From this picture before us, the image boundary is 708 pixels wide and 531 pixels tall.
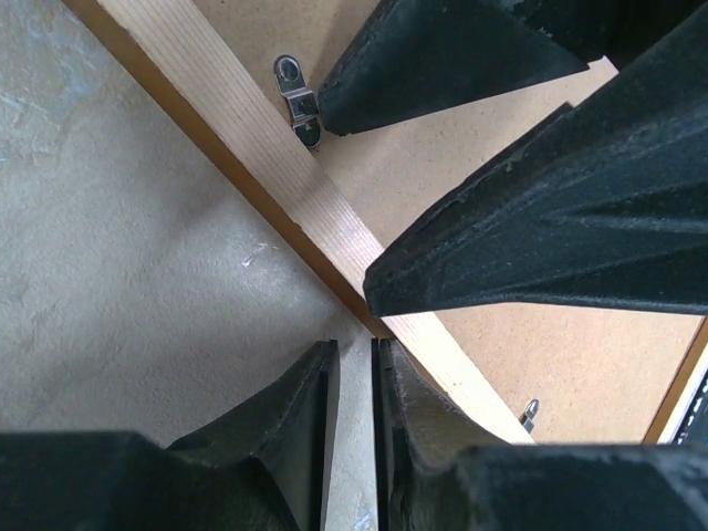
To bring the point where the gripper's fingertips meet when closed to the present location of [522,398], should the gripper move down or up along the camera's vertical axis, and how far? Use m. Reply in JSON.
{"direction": "down", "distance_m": 0.032}

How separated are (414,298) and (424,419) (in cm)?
2.1

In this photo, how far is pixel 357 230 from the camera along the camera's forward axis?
130mm

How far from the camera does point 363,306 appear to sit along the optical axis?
144mm

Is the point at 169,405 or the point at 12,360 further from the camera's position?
the point at 169,405

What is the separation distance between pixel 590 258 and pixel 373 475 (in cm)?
12.5

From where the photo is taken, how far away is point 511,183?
65 mm

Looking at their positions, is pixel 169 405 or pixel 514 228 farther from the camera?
pixel 169 405

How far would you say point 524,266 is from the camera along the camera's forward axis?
0.08m

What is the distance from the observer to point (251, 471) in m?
0.05

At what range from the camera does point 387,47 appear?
10.8 cm

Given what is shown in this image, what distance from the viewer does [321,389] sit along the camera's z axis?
110 mm

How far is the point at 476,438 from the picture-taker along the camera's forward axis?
0.07 meters

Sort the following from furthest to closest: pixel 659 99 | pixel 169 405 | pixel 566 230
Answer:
1. pixel 169 405
2. pixel 566 230
3. pixel 659 99

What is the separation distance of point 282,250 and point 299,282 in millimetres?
11

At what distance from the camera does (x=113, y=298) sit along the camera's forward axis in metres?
0.12

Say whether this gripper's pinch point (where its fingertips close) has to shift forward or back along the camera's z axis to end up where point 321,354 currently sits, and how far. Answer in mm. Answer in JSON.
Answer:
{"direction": "back", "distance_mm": 23}

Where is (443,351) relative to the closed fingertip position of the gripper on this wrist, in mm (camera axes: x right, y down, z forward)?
(29, 2, 7)

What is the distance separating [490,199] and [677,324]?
0.28m

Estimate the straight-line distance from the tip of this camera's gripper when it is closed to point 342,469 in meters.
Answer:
0.05

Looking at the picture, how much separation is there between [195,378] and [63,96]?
74 mm

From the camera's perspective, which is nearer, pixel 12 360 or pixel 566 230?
pixel 566 230

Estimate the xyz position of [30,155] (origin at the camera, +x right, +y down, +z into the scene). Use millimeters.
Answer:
(-68, -23, 103)

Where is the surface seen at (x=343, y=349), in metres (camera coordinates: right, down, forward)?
(-0.003, 0.027, 0.156)

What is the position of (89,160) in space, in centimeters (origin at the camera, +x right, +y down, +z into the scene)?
(-5.9, -2.3, 10.8)

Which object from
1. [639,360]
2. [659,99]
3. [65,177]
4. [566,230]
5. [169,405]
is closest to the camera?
[659,99]

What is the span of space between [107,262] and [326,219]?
53 mm
